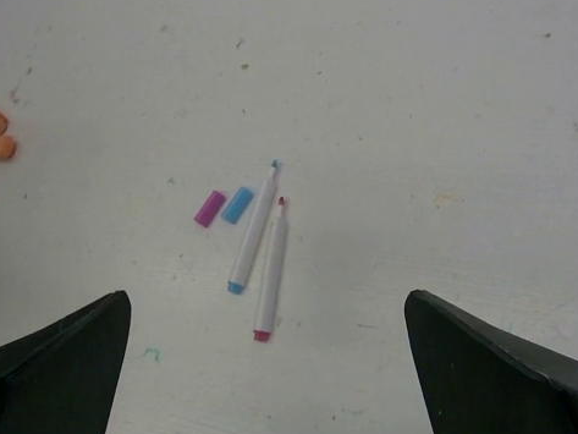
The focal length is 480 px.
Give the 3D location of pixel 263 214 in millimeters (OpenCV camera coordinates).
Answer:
(-21, -2, 385)

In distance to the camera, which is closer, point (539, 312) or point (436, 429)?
point (436, 429)

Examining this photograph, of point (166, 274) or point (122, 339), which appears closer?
point (122, 339)

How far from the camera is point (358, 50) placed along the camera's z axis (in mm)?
415

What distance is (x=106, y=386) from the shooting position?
12.6cm

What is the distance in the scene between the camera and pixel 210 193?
406mm

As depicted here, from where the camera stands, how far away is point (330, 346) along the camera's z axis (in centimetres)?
34.3

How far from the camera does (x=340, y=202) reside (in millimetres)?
375

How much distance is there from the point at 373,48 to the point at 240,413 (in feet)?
1.025

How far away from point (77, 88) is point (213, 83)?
15.3cm

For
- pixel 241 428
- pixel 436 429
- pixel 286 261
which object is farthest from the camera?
pixel 286 261

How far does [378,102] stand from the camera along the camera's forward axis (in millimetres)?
395

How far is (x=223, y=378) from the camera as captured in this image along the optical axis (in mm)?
354

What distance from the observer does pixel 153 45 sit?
477mm

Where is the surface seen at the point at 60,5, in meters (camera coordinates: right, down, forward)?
(-0.260, -0.240, 0.535)

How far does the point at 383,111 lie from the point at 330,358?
19.7 cm

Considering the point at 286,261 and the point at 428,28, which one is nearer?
the point at 286,261

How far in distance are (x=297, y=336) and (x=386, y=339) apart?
0.209ft

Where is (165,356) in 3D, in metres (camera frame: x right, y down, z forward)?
(-0.097, 0.109, 0.371)

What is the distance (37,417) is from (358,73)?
1.221ft

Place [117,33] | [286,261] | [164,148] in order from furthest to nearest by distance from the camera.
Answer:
[117,33] > [164,148] > [286,261]

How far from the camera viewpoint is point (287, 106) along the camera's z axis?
41.5cm

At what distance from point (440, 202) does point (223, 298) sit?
0.590ft
